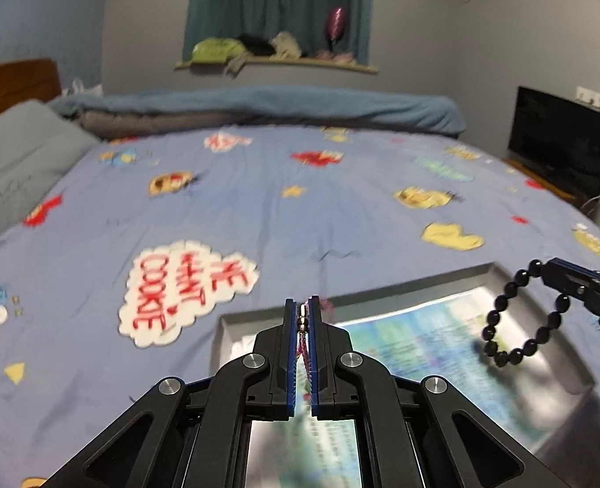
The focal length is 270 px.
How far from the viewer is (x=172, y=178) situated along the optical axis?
1.676ft

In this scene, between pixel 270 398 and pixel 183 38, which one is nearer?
pixel 270 398

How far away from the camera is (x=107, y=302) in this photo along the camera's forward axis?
0.767 ft

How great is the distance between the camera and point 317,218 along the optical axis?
15.85 inches

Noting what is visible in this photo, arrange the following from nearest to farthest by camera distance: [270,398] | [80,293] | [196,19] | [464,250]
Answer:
[270,398] → [80,293] → [464,250] → [196,19]

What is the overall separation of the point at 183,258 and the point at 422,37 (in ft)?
8.553

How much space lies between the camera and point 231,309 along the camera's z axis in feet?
0.815

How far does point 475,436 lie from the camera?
0.138ft

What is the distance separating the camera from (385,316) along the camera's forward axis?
243mm

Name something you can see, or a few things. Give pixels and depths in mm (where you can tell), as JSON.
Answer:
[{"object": "black bead bracelet", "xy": [520, 316]}, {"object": "folded blanket", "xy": [259, 103], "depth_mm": 911}, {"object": "TV", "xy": [559, 143]}, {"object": "shallow grey box", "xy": [498, 274], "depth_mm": 247}]

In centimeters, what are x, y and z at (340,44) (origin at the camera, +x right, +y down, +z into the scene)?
(39.0, -193.5, 210.9)

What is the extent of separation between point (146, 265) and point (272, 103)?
846mm

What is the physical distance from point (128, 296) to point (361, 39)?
2396 mm

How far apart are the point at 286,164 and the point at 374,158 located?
0.241 m

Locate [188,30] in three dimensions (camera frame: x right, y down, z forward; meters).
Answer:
(-0.851, -1.604, 1.451)

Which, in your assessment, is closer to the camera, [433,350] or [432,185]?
[433,350]

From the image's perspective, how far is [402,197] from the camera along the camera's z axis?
1.546ft

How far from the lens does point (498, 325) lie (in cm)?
21.8
